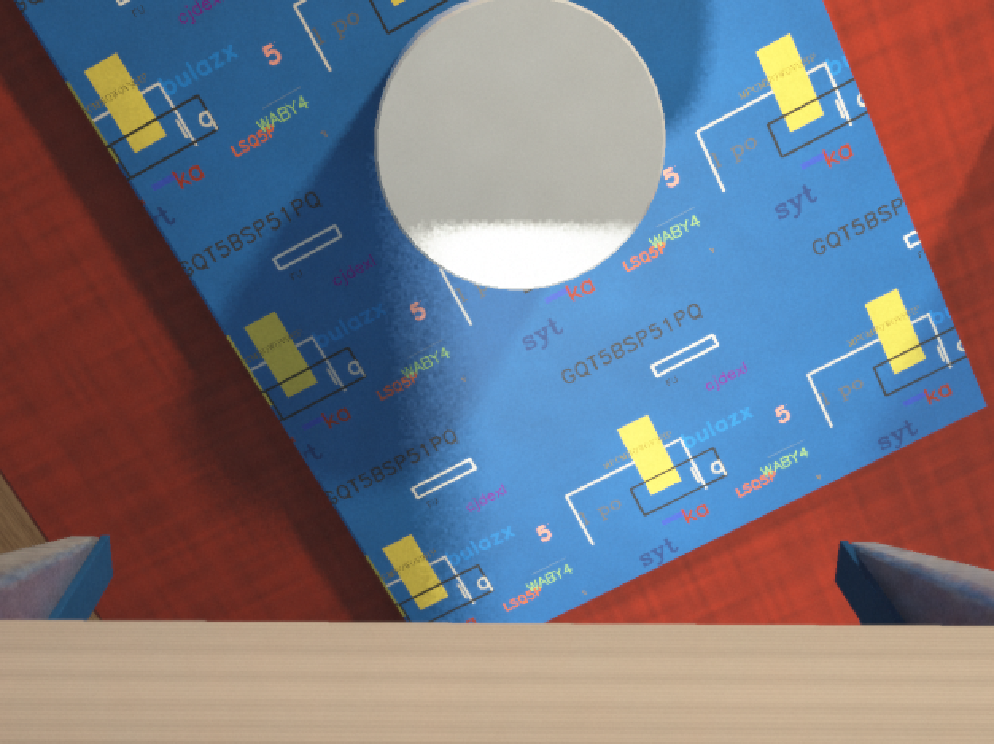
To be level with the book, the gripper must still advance 6.1 in.
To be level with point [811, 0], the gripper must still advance 6.2 in.
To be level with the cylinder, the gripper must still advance 4.3 in.
